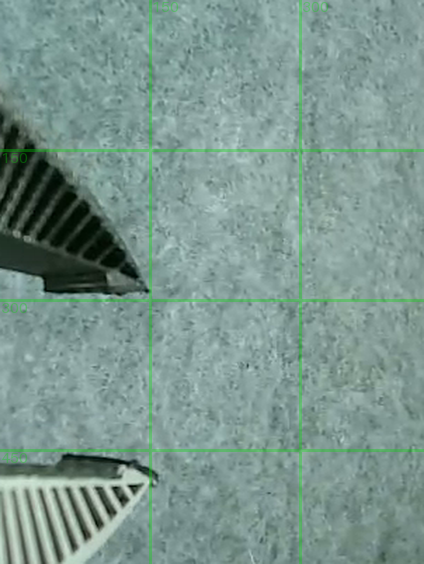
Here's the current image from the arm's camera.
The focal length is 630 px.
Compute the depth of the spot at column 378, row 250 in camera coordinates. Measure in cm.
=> 22.9 centimeters
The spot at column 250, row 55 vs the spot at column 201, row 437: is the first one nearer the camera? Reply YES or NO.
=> NO
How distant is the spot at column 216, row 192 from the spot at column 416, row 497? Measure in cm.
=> 12.6 centimeters
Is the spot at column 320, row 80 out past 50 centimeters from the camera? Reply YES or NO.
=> NO
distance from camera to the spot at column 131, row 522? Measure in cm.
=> 17.0 centimeters
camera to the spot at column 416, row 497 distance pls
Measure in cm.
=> 21.7 centimeters
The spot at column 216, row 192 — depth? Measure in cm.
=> 20.2 centimeters
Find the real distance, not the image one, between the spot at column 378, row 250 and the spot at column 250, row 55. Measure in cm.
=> 8.0 centimeters
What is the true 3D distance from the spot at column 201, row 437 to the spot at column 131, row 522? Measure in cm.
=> 3.1 centimeters
